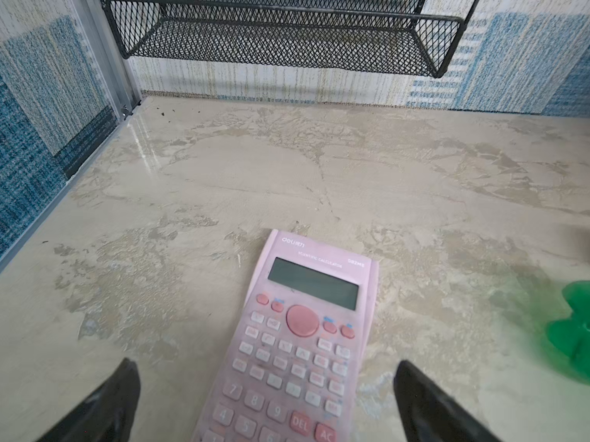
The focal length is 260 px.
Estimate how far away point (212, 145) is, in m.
0.314
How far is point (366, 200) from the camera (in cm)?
25.4
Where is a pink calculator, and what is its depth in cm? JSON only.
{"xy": [277, 414], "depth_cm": 13.4}
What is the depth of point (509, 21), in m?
0.320
